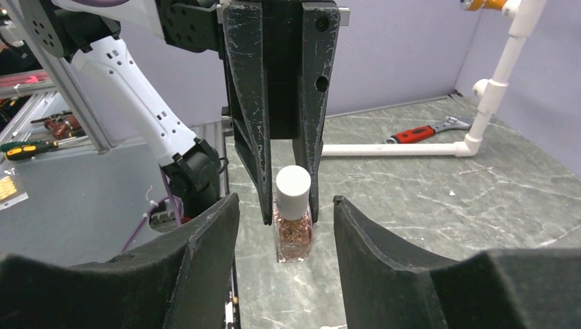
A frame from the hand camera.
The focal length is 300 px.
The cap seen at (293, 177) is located two centimetres from the end effector's fingertips.
